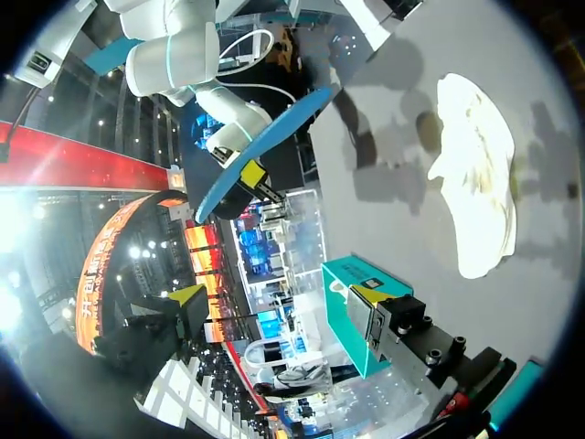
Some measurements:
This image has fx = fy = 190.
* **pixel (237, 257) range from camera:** 6.912 meters
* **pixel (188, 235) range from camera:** 6.674 meters
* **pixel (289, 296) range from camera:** 6.755 meters
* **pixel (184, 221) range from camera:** 6.833 meters
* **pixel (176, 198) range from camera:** 5.920 meters
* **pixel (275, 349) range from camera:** 5.642 meters
